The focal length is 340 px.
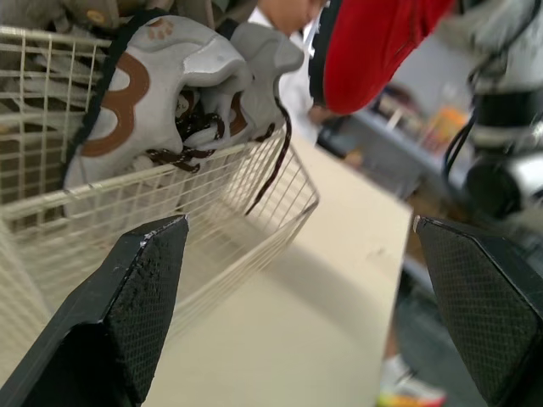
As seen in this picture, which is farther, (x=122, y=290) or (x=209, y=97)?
(x=209, y=97)

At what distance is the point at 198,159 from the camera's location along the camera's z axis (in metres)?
0.209

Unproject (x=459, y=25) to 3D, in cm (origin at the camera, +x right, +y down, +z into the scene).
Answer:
(15.4, -14.5, 27.2)

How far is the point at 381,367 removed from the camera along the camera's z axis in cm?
35.2

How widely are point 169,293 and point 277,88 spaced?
20.9 cm

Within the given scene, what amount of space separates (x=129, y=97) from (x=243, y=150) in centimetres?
10.2

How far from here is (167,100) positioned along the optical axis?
181mm

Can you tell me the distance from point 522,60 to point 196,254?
0.342 meters

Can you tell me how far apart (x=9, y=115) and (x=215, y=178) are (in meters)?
0.136

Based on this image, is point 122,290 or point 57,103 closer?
point 122,290

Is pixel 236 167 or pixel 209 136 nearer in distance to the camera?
pixel 209 136

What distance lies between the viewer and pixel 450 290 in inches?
3.23

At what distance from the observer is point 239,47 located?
0.813 ft

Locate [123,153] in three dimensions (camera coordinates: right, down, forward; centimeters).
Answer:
(-8.4, -2.8, 18.7)

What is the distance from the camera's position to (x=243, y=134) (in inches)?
10.24

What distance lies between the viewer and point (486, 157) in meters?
0.339

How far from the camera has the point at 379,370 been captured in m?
0.346
